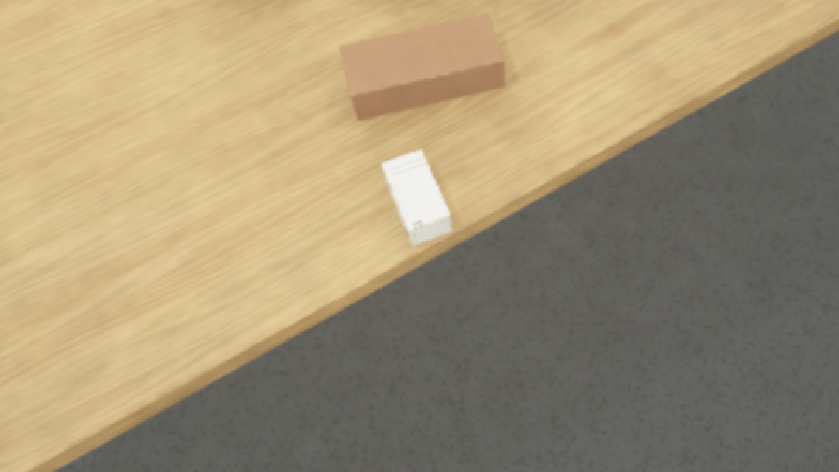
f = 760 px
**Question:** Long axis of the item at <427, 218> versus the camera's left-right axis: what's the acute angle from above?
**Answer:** 70°

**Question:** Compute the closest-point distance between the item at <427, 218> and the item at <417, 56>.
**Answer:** 73 mm

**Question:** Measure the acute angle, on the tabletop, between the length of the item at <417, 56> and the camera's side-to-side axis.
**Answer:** 13°

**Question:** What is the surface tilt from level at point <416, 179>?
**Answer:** 0°

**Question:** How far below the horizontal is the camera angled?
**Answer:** 63°

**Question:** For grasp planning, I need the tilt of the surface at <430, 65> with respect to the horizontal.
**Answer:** 0°

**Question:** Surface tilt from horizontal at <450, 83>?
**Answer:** 90°

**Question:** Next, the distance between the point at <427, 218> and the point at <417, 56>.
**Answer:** 179 mm

